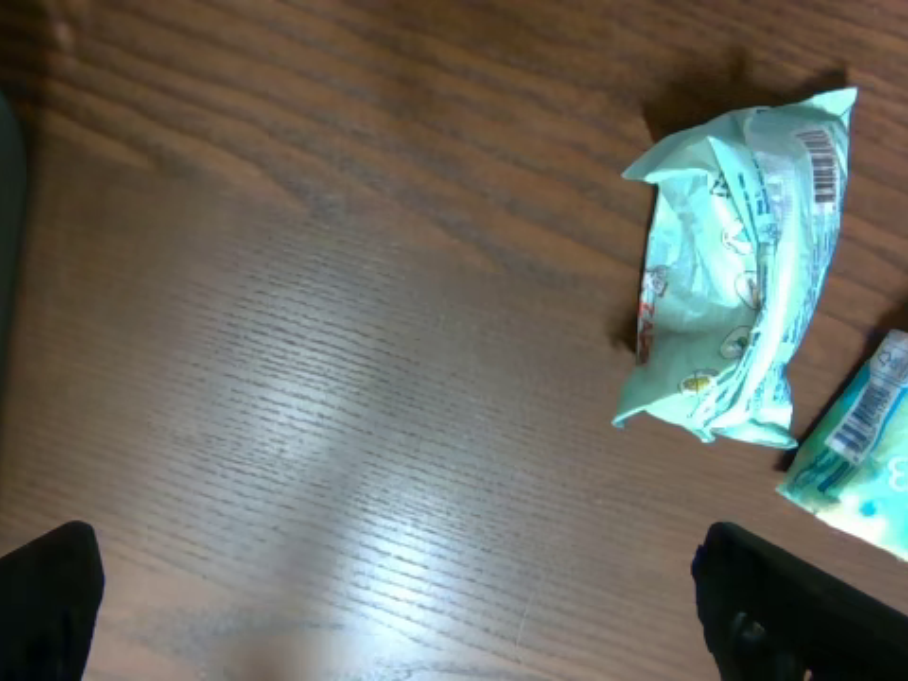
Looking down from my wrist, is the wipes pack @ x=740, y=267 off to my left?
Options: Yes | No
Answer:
No
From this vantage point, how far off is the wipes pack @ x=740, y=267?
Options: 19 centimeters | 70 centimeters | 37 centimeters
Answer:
19 centimeters
